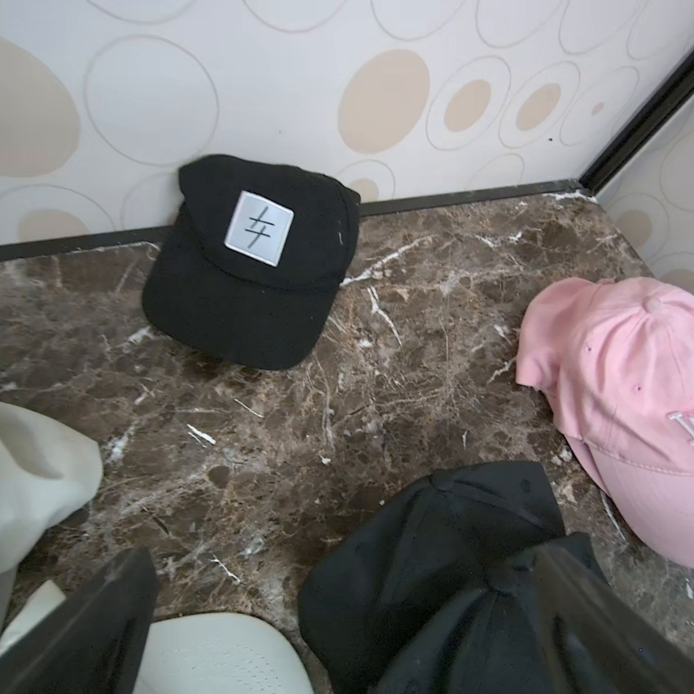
Getting the TCP in line with the close black cap at pixel (258, 249) takes 7 cm left and 0 cm up.
The pink cap at pixel (620, 348) lies roughly 37 cm from the fingertips.
In the pointing direction, the distance still to close between the jaws and the close black cap at pixel (258, 249) is 29 cm.
